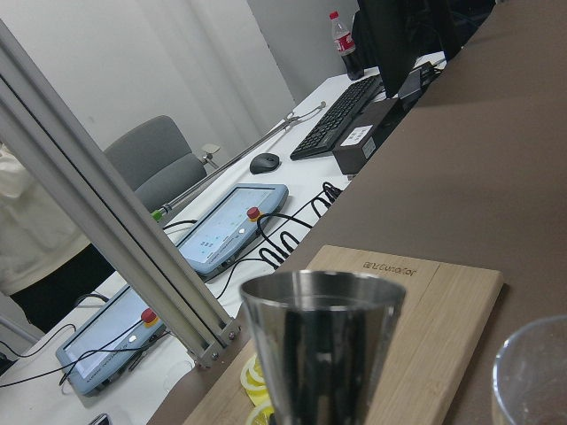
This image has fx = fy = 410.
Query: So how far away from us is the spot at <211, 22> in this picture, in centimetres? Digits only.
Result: 228.0
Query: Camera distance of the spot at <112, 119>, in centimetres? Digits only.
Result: 235.9
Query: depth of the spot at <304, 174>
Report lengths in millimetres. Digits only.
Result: 1082
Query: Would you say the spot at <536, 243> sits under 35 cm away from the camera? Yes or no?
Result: No
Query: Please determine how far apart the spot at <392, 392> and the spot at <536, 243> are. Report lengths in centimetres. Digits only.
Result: 23.1
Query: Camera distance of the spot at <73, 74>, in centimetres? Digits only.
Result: 219.6
